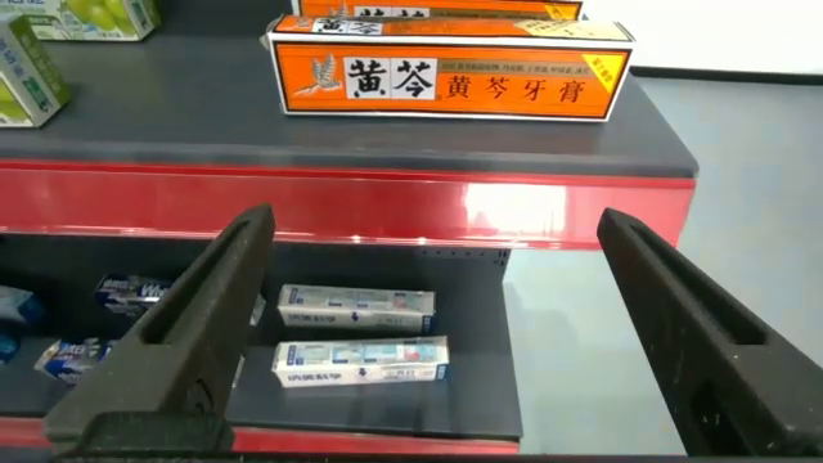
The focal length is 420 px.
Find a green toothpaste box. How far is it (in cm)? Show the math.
Location: (35, 94)
Edges: (35, 36), (35, 126)
Span in the image = 126 - 36 = 90 px
Actual span ~ 5.3 cm
Depth = focal length * actual span / span in the image = 420 * 5.3 / 90 = 24.7 cm
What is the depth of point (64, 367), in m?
0.557
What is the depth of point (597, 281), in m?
1.640
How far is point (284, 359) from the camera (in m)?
0.578
